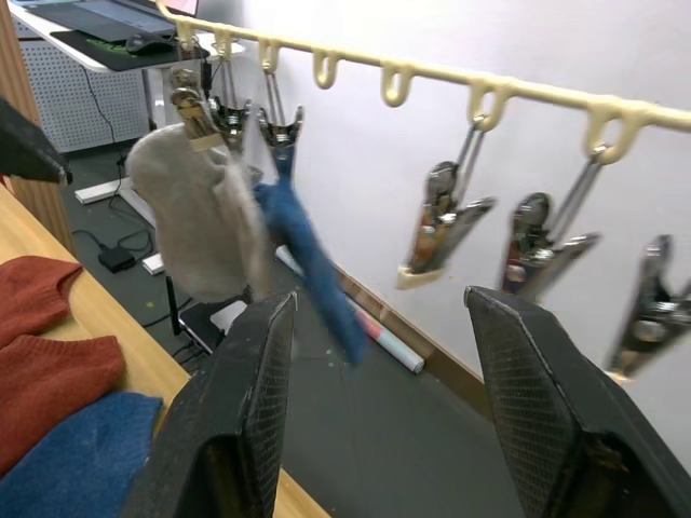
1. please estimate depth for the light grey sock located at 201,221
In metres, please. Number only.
0.342
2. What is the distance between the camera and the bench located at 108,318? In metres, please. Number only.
0.375
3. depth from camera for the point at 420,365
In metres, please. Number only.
1.253
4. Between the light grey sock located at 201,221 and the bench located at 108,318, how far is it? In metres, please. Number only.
0.132
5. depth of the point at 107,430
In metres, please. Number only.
0.291
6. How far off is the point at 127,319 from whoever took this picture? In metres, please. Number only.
0.377
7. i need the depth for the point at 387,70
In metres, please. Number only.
0.179
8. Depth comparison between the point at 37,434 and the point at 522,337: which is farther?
point at 37,434
